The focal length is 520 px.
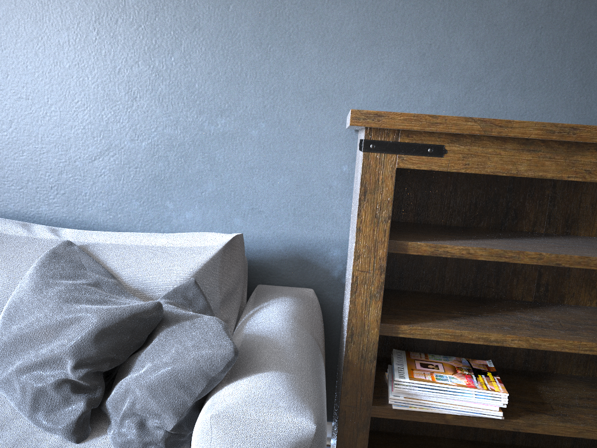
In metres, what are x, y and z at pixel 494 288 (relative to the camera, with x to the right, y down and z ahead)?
(0.65, 0.19, 1.72)

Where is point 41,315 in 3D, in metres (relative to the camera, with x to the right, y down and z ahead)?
(-0.59, 0.19, 1.20)

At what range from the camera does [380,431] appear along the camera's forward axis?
1833 millimetres

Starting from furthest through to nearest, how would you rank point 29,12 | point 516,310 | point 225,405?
point 29,12 > point 516,310 > point 225,405

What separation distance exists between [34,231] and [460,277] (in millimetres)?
1360

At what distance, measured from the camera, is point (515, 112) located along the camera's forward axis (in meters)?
1.65

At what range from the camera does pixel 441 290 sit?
1.73 metres

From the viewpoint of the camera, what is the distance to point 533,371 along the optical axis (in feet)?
5.75

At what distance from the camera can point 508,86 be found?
1642mm

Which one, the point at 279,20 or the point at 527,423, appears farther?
the point at 279,20

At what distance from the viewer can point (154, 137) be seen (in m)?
1.75

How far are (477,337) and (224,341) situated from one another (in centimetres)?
71

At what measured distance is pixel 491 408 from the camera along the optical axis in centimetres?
141

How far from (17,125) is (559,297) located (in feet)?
6.31

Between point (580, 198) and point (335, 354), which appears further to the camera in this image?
point (335, 354)

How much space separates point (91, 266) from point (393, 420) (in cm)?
114

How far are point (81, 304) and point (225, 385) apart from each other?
0.40 m

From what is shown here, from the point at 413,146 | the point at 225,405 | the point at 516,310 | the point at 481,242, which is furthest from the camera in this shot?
the point at 516,310

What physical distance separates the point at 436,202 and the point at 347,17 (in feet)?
2.15

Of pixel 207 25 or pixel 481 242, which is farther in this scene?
pixel 207 25

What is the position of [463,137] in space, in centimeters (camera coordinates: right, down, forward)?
(40, -23, 127)

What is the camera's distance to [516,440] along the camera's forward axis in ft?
5.92

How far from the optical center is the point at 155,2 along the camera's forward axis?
1.67 meters
